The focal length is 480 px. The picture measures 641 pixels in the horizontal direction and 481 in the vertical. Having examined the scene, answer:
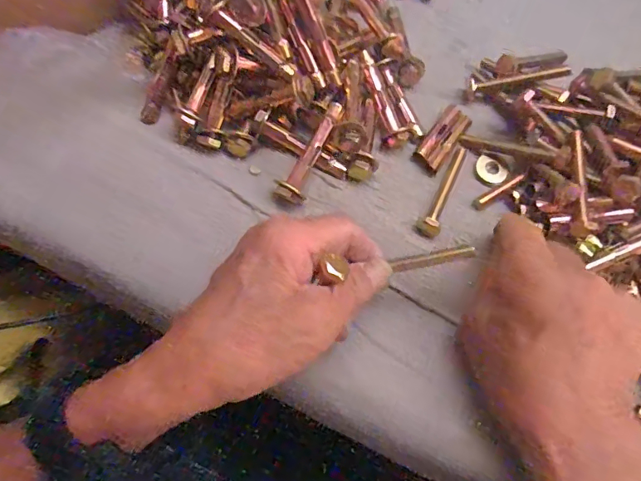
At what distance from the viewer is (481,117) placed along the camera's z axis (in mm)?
315

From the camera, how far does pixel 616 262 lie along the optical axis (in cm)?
26.4

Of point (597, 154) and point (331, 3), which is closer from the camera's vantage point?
point (597, 154)

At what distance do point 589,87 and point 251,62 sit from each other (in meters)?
0.21

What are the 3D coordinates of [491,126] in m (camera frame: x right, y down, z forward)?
(0.114, -0.076, 0.315)

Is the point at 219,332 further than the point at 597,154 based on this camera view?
No

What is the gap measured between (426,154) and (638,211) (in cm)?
12.4

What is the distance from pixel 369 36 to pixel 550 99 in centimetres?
12.5

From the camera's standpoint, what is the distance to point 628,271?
0.26m

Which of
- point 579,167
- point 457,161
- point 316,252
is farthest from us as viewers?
point 457,161

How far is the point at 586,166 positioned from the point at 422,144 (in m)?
0.10

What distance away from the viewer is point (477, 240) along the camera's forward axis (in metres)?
0.28

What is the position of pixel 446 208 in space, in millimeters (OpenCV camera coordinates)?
(77, -20, 291)

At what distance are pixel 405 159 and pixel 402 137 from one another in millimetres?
14

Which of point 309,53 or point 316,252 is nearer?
point 316,252

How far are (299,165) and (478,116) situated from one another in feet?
0.42

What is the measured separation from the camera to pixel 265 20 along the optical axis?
28.0 cm

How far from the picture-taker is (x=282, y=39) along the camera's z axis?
0.28 metres

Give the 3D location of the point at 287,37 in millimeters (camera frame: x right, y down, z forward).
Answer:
(-19, -122, 287)

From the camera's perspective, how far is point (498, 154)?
30.4cm

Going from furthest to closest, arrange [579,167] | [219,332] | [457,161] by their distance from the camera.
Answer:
[457,161]
[579,167]
[219,332]

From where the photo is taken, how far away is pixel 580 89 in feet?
0.98

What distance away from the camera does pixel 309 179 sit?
0.926 feet
